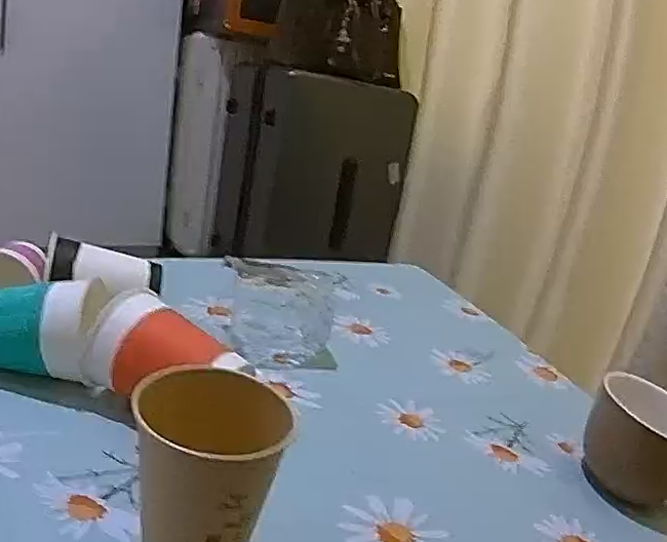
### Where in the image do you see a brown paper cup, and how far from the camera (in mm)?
(212,475), 234 millimetres

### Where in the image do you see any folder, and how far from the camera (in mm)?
This photo doesn't show any folder.

